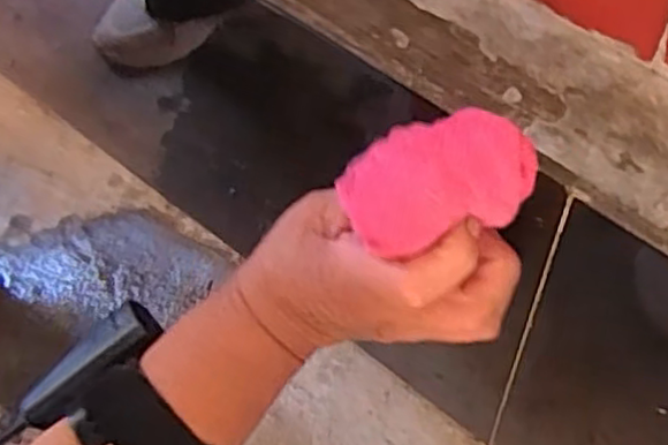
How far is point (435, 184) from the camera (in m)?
0.29
